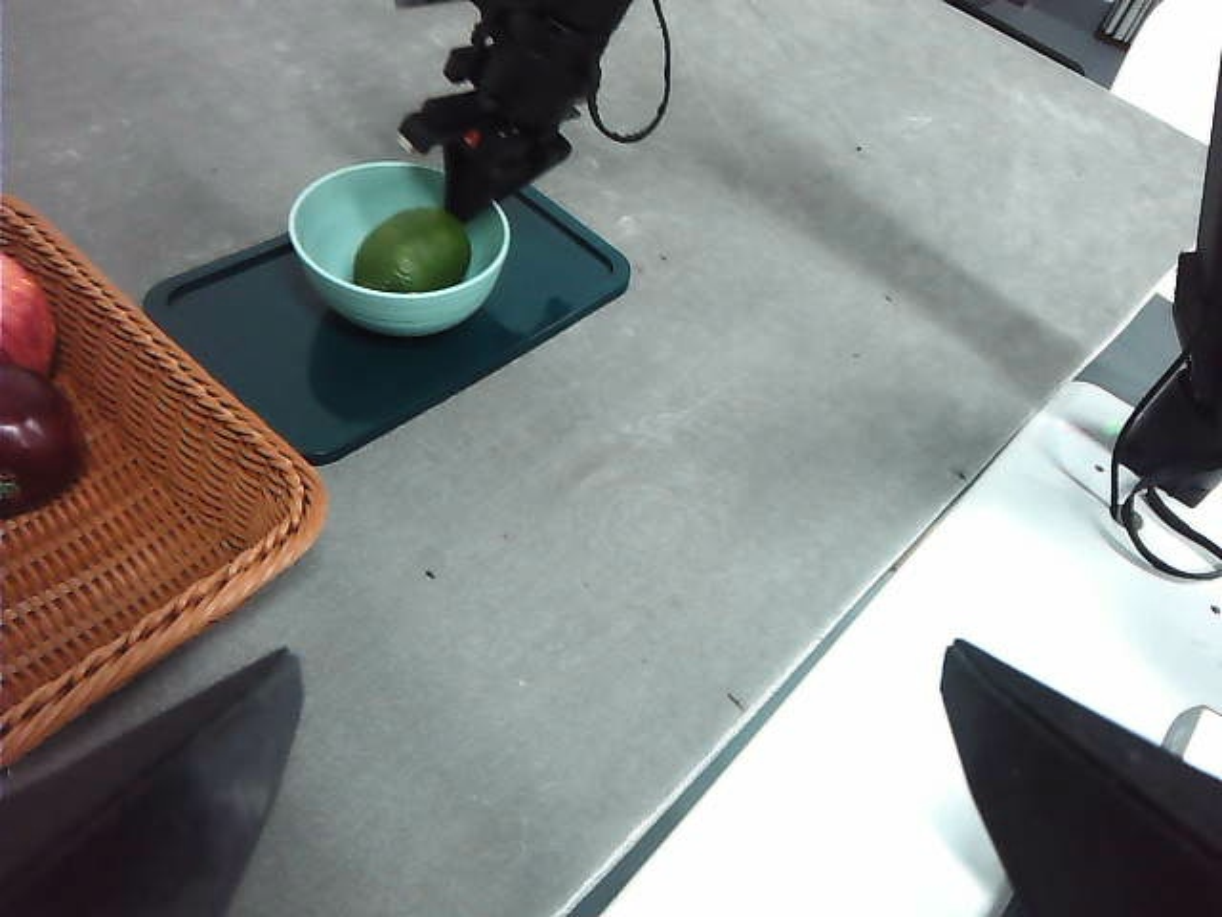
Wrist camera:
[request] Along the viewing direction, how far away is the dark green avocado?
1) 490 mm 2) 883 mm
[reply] 1
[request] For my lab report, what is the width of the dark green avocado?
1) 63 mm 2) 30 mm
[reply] 1
